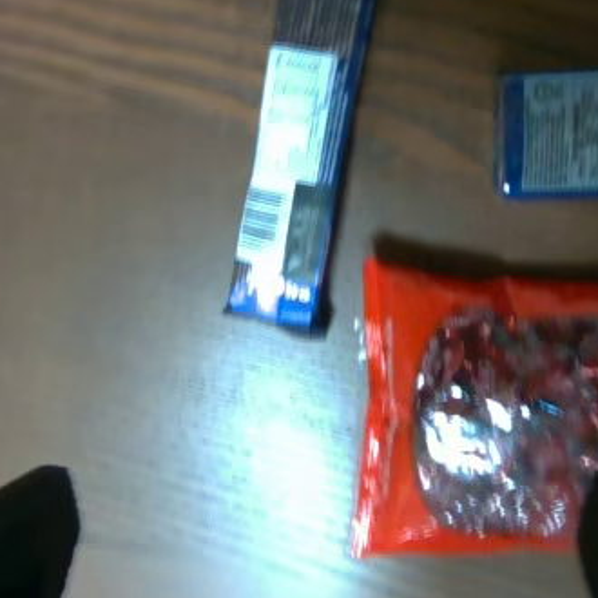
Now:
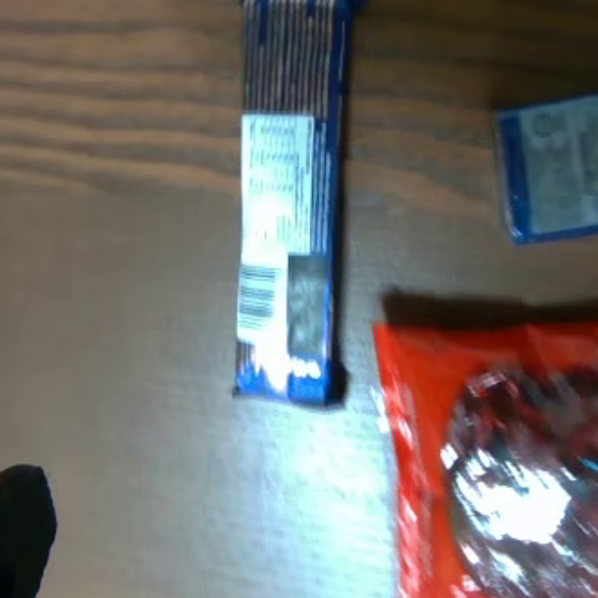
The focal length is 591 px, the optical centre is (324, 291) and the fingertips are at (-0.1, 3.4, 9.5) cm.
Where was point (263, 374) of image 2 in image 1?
[255, 295]
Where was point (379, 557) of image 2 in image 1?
[338, 484]
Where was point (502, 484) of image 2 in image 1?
[464, 415]
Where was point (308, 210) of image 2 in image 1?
[320, 143]
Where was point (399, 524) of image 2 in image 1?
[362, 452]
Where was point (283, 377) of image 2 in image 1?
[274, 300]
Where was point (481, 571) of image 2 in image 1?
[434, 498]
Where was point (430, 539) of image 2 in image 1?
[390, 465]
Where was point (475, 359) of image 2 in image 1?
[454, 300]
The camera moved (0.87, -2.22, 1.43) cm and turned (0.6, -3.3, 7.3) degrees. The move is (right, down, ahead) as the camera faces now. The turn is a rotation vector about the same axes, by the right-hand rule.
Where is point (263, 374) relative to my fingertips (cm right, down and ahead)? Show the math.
Same point in image 1: (255, 295)
Lens distortion: small
Corrected for the turn = (255, 295) rotated by (-0.6, 3.3, -7.3) degrees = (291, 308)
Parallax in y = 308 - 374 = -66 px
Pixels from centre = 308 - 291 = 17 px
Depth = (focal length * move down - pixels from centre * move ahead) / parallax = (591 * (-2.22) - 17 * 1.43) / (-66) = (-1312.02 - 24.31) / (-66) = -1336.33 / (-66) = 20.2 cm
Right of the camera = (x - centre x) * depth / focal length = (263 - 324) * 20.2 / 591 = -2.1 cm
Down from the camera = (y - centre y) * depth / focal length = (374 - 291) * 20.2 / 591 = 2.8 cm
Offset = (right, down, depth) - fingertips = (-2.1, 2.8, 20.2) - (-0.1, 3.4, 9.5) = (-2.0, -0.6, 10.7) cm
Would the fingertips close on that exact spot? no
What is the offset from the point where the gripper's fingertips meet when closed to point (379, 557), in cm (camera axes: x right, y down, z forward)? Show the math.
Same point in image 1: (338, 484)
Lens distortion: small
Corrected for the turn = (338, 484) rotated by (-0.6, 3.3, -7.3) degrees = (397, 486)
Parallax in y = 486 - 557 = -71 px
Pixels from centre = 486 - 291 = 195 px
Depth = (focal length * move down - pixels from centre * move ahead) / parallax = (591 * (-2.22) - 195 * 1.43) / (-71) = (-1312.02 - 278.85) / (-71) = -1590.87 / (-71) = 22.4 cm
Right of the camera = (x - centre x) * depth / focal length = (379 - 324) * 22.4 / 591 = 2.1 cm
Down from the camera = (y - centre y) * depth / focal length = (557 - 291) * 22.4 / 591 = 10.1 cm
Offset = (right, down, depth) - fingertips = (2.1, 10.1, 22.4) - (-0.1, 3.4, 9.5) = (2.2, 6.7, 12.9) cm
Would the fingertips close on that exact spot? no
